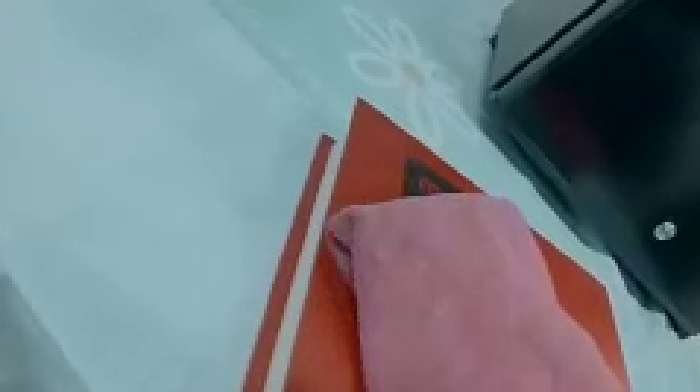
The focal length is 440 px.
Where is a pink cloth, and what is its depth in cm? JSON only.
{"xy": [470, 337], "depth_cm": 15.6}
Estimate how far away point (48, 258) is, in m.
0.119
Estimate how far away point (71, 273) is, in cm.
12.2
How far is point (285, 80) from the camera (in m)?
0.247
